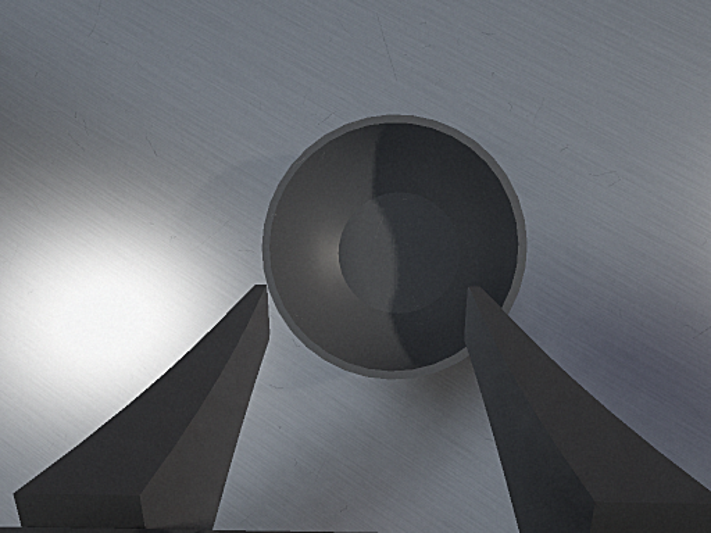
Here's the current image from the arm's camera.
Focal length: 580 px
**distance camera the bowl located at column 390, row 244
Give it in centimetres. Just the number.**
24.6

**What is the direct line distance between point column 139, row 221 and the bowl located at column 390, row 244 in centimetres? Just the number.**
11.8

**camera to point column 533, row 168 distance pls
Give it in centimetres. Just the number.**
24.2

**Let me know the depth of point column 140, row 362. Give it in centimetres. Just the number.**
26.6

